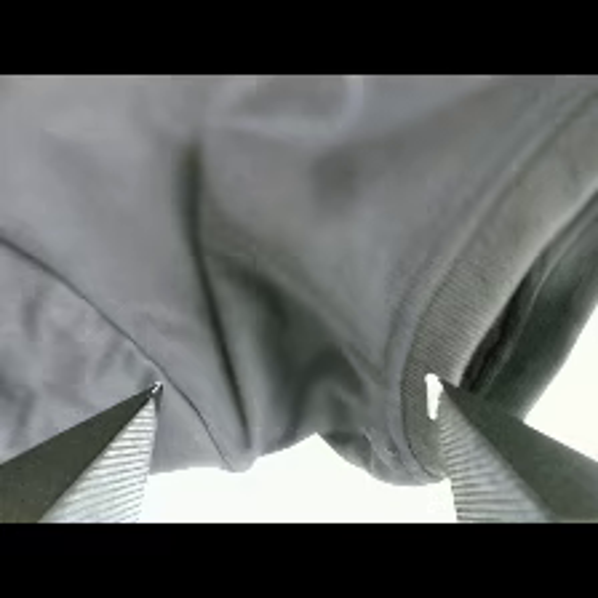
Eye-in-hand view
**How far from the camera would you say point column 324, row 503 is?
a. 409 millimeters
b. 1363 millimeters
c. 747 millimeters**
a

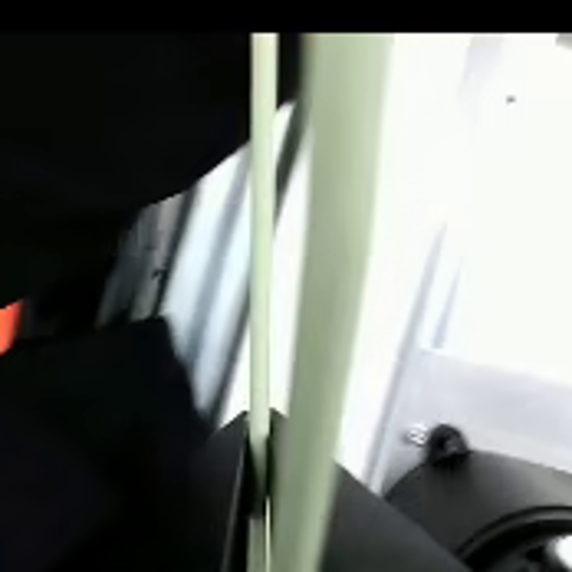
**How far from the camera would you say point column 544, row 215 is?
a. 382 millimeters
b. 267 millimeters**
a

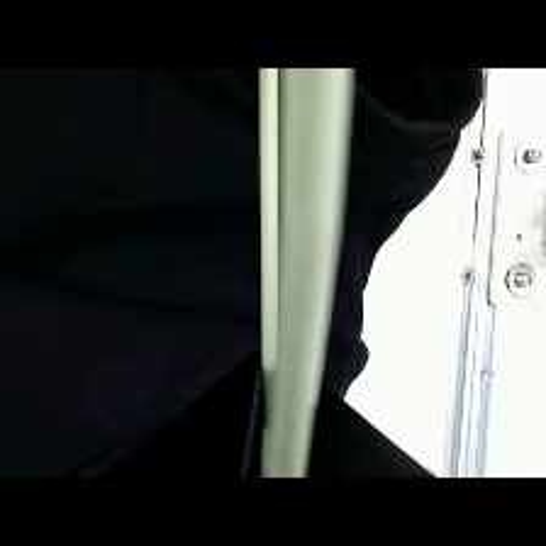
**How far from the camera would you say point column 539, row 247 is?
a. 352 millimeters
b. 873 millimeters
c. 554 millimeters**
a

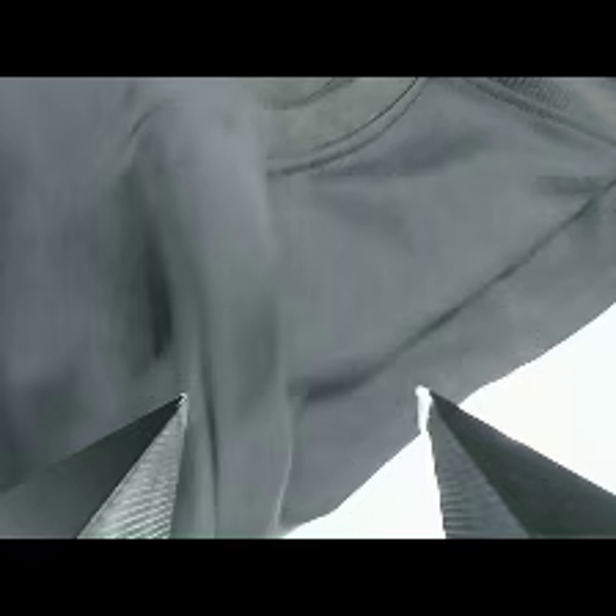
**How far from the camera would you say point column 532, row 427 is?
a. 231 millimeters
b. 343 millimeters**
b

